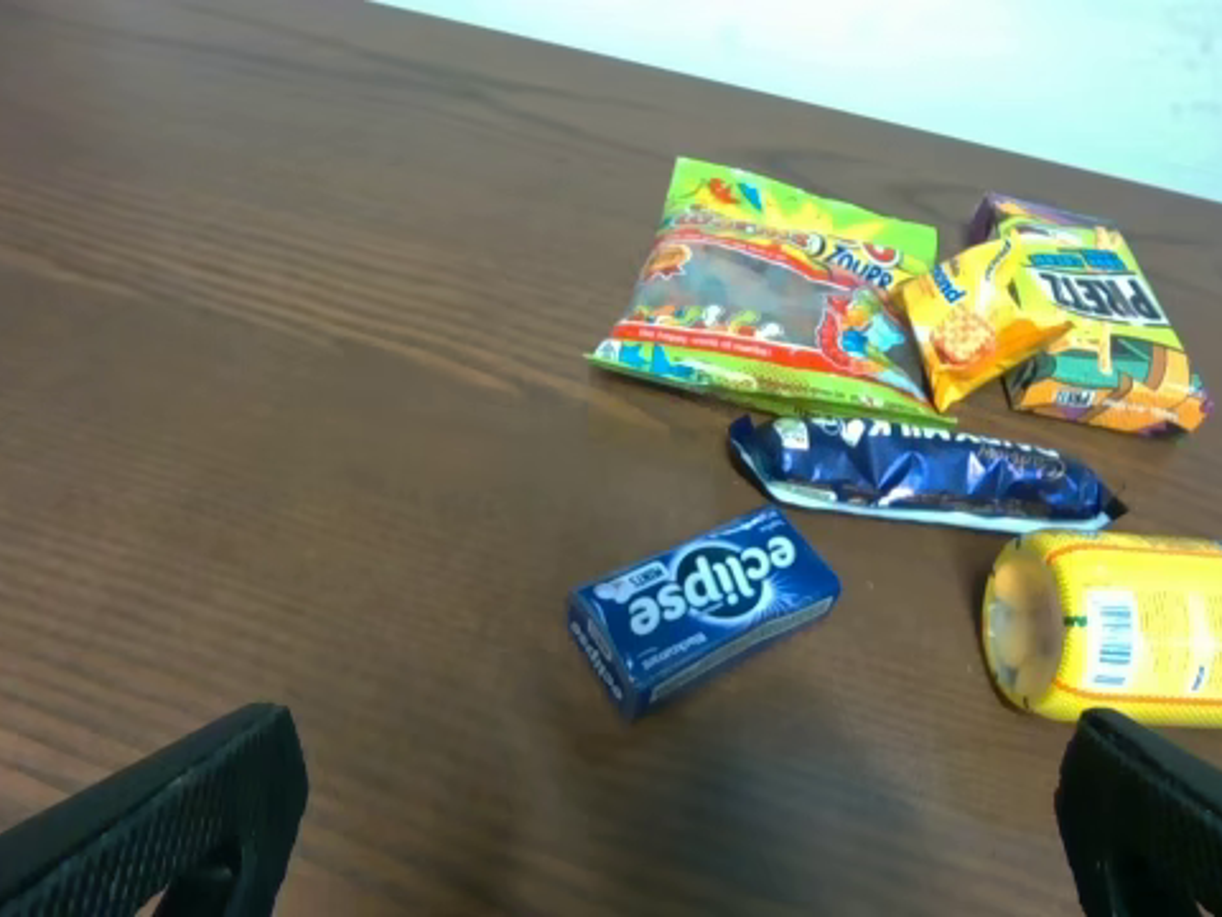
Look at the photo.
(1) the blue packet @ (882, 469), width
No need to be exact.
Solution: 3cm
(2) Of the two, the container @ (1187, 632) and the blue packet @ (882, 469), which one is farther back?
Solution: The blue packet
